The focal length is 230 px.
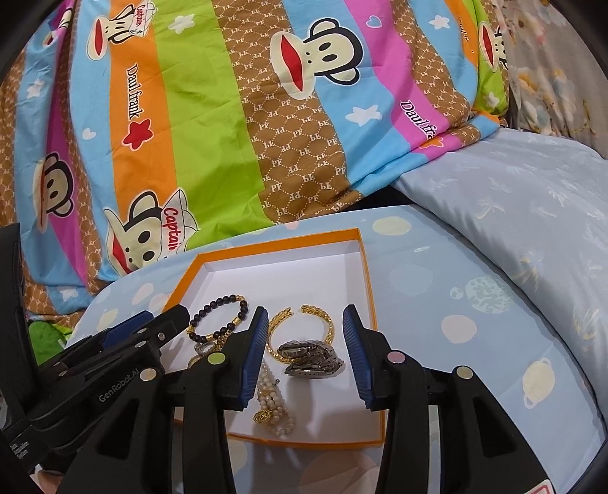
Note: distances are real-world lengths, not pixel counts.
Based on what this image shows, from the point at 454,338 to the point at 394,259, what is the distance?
0.361ft

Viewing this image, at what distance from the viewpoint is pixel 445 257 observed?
0.719 ft

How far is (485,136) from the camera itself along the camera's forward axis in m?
0.402

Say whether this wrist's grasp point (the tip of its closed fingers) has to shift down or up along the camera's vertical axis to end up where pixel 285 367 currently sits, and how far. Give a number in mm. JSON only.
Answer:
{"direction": "down", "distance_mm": 50}

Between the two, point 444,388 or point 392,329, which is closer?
point 444,388

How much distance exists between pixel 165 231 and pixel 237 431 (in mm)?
358

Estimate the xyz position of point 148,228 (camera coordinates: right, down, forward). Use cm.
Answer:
(-28.5, -5.0, 35.9)

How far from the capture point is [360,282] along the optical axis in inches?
8.78

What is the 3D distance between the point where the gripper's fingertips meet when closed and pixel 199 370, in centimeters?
7.2

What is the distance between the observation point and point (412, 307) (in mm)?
184

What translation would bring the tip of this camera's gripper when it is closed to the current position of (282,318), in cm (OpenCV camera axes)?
(-2.2, 2.1, 8.1)

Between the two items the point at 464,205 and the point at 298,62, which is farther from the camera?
the point at 298,62

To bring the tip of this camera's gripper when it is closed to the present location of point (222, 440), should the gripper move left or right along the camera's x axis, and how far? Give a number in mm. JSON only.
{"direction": "left", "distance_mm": 23}

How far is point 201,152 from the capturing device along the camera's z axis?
34.9 centimetres

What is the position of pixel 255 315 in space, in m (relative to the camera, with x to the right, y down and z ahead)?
(-0.024, 0.029, 0.111)

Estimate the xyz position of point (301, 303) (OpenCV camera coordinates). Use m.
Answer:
(-0.004, 0.045, 0.221)

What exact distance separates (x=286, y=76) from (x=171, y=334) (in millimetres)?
445

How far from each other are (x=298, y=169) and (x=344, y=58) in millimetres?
267

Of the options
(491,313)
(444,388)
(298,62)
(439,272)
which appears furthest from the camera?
(298,62)

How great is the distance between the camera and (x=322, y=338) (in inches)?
7.24

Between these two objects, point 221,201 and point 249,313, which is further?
point 221,201

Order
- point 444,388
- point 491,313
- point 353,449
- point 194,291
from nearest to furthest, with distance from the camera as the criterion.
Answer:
1. point 444,388
2. point 353,449
3. point 491,313
4. point 194,291

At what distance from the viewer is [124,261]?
0.353 m

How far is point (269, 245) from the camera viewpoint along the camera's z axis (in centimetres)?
27.1

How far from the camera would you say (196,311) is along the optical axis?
24.4 centimetres

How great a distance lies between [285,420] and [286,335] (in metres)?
0.076

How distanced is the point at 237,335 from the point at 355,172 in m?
0.318
